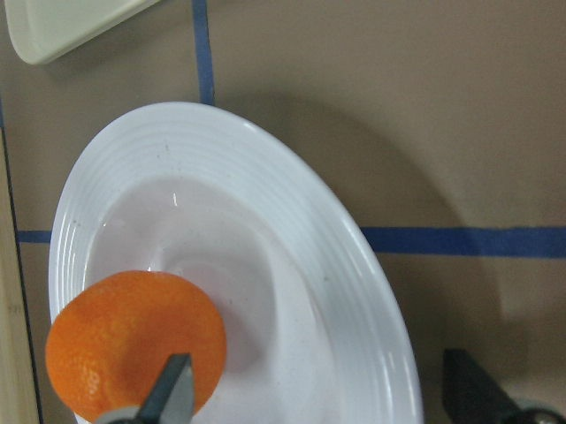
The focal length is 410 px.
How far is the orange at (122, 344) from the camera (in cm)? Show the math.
True size ≈ 7.4 cm
Edges: (46, 352), (224, 335)
Size in the image = sqrt((224 - 46)^2 + (352 - 335)^2) = 179 px
Distance from the camera = focal length * true size / size in the image = 410 * 7.4 / 179 = 16.9 cm
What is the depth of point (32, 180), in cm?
32.0
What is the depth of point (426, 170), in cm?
14.4
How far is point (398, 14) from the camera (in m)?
0.143
